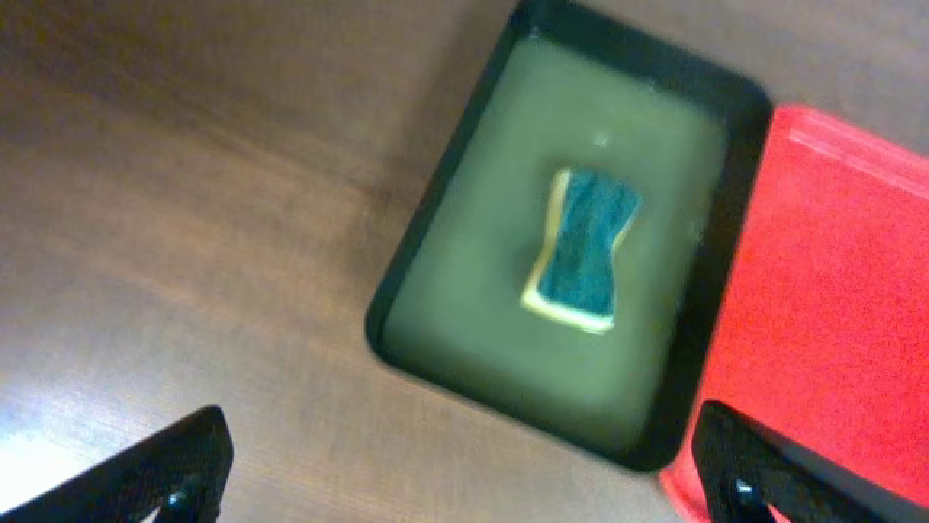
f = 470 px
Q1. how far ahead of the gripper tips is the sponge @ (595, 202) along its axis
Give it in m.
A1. approximately 0.207 m

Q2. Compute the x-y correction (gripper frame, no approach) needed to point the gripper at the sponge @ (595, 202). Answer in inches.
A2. right: 3.2 in; down: 0.9 in

